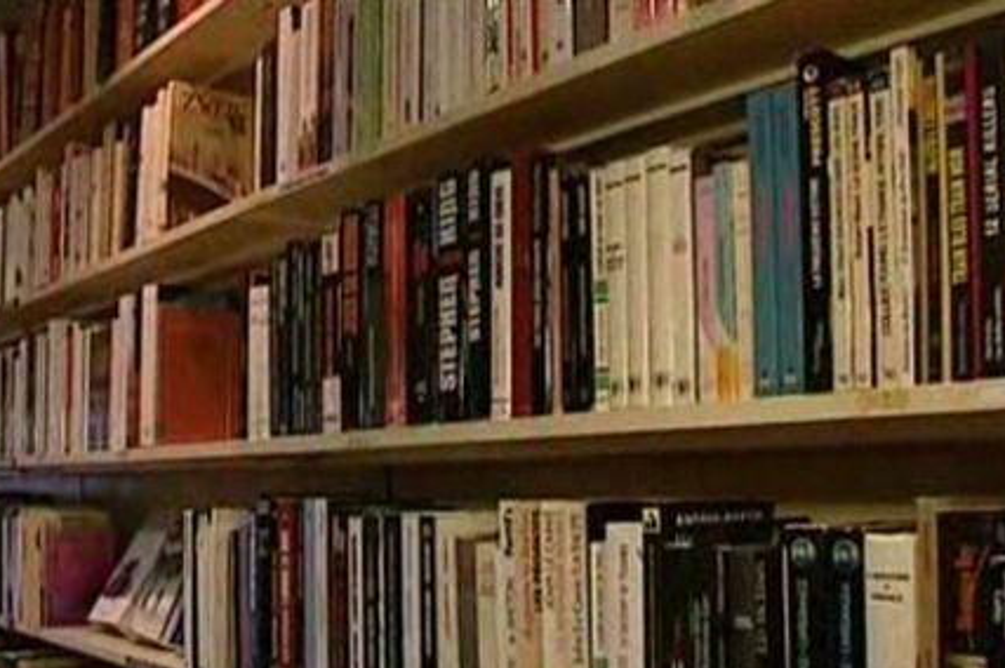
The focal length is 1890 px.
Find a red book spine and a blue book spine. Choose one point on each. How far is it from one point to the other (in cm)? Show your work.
Red book spine: at (975, 210), depth ≈ 114.3 cm
Blue book spine: at (787, 243), depth ≈ 124.8 cm
Offset in the image plane ≈ 9.8 cm
Depth offset = 124.8 - 114.3 = 10.5 cm
Total distance = sqrt(offset in the image plane^2 + depth offset^2) = sqrt(9.8^2 + 10.5^2) = 14.4 cm
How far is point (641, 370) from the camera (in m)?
1.379
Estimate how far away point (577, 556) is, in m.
1.419
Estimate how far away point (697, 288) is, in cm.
133.3
